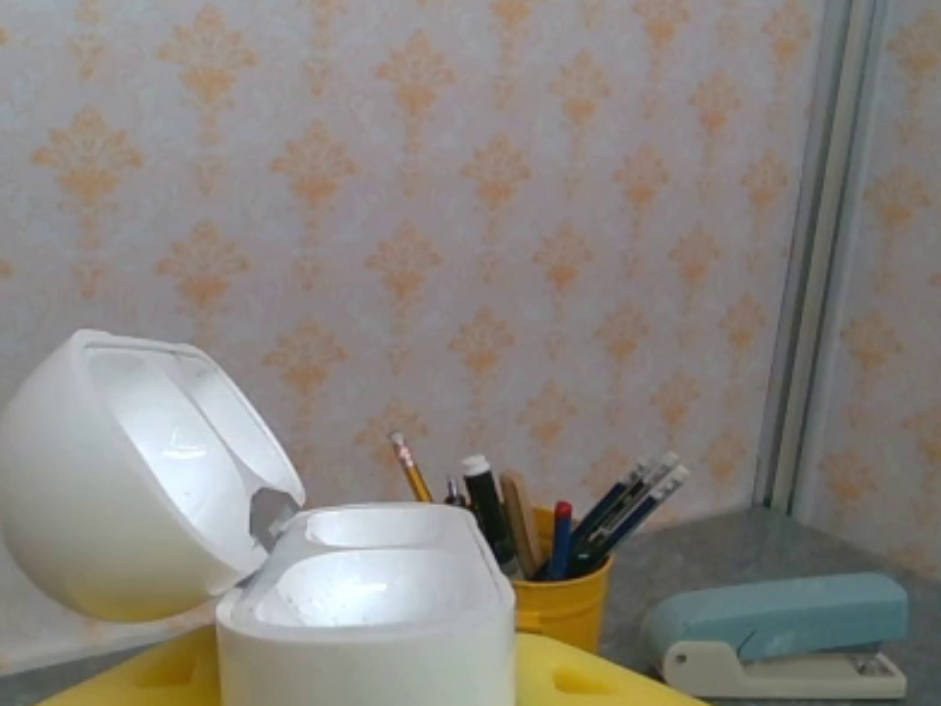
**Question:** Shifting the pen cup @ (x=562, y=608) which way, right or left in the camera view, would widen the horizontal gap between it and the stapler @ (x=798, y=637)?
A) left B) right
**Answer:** A) left

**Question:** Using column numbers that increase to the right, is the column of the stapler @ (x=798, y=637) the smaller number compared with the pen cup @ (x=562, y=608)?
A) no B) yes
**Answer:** A) no

